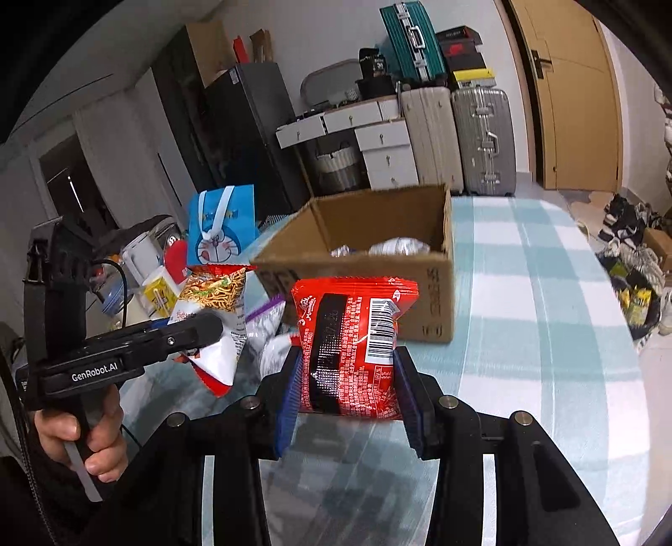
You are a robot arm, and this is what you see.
- The box near <433, 294> is how far from the camera?
- 23 cm
- Report the depth value at the spot at pixel <219, 93>.
- 187 cm
- Need depth of the red snack packet near <353, 345> from the camera.
- 10 cm
- Of the spot at pixel <460, 143> and the spot at pixel <260, 164>, which has the smaller depth?
- the spot at pixel <460, 143>
- distance the box near <433, 294> and the red snack packet near <353, 345>
- 15 cm
- For this image, determine the depth of the spot at pixel <380, 174>.
- 209 cm
- Please tell me the depth of the spot at pixel <360, 458> as seen from the camera.
- 20 cm
